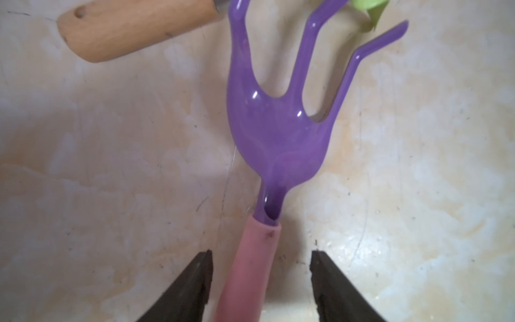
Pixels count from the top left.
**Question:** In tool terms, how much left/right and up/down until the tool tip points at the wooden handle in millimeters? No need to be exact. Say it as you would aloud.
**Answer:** left by seventy-eight millimetres; up by one hundred two millimetres

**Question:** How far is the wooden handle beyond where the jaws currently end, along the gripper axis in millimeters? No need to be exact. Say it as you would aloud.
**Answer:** forty-eight millimetres

